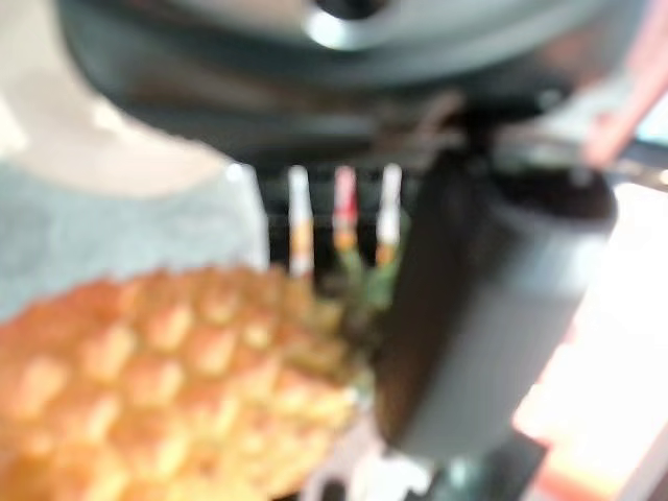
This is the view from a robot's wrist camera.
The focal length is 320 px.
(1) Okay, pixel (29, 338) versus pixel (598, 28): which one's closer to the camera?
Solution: pixel (598, 28)
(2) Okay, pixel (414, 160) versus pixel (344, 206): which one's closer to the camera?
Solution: pixel (414, 160)
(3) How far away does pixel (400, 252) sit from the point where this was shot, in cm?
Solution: 7.3 cm
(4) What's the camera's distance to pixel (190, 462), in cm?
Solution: 8.6 cm
